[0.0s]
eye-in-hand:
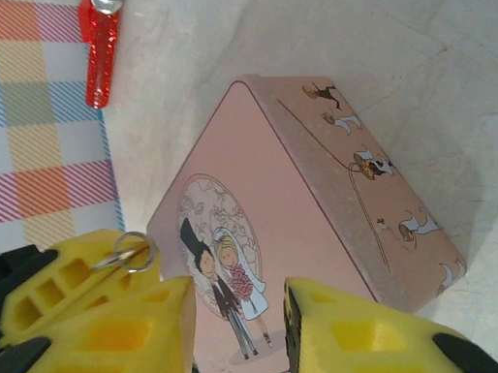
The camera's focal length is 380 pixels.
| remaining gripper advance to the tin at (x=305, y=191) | 4.6 inches |
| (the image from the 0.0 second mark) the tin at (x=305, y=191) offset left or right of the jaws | right: 1.5 inches |
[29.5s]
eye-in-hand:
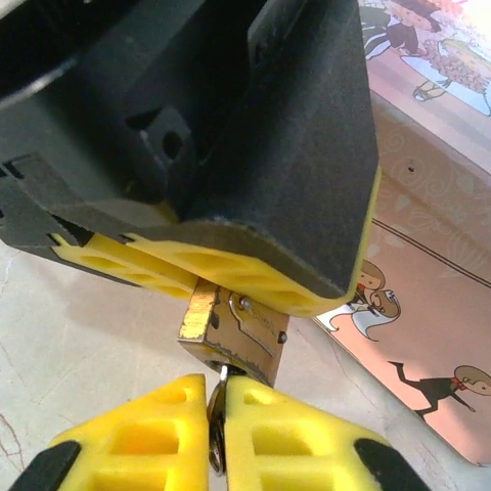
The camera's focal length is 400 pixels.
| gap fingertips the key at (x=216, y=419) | 0.6 inches |
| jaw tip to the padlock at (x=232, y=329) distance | 0.9 inches |
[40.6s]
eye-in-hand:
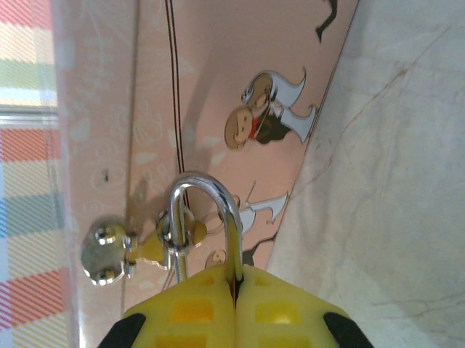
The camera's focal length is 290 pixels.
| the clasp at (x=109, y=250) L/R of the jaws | left |
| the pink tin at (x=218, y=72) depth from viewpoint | 3.1 inches |
